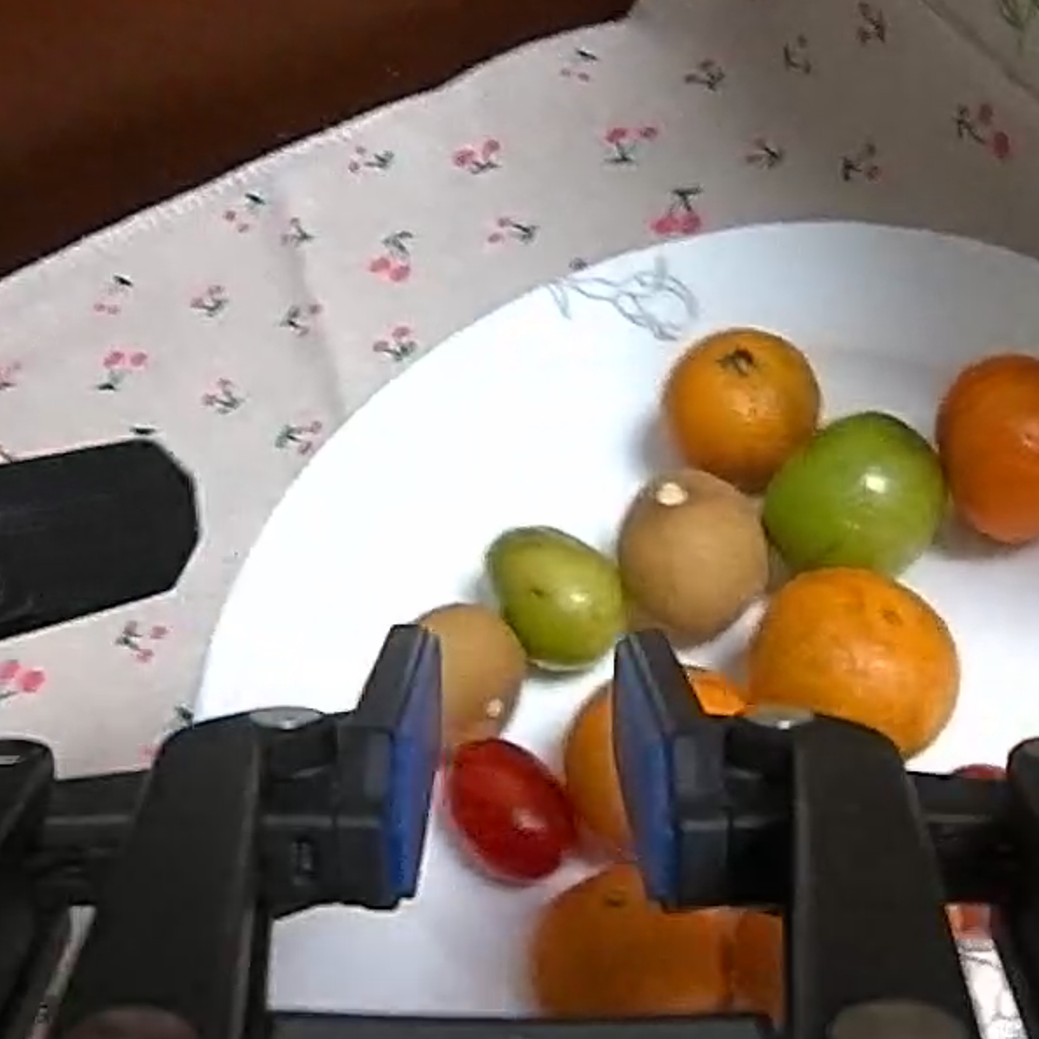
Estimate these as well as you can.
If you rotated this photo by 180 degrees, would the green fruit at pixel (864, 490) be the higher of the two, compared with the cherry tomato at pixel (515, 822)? no
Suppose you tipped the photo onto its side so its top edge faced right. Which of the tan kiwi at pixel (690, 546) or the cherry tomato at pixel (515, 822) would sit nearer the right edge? the tan kiwi
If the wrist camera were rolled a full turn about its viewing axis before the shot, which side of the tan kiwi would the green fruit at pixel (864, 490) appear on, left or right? right
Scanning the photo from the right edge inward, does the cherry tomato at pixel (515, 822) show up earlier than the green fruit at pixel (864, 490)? no
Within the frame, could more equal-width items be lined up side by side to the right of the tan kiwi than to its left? no
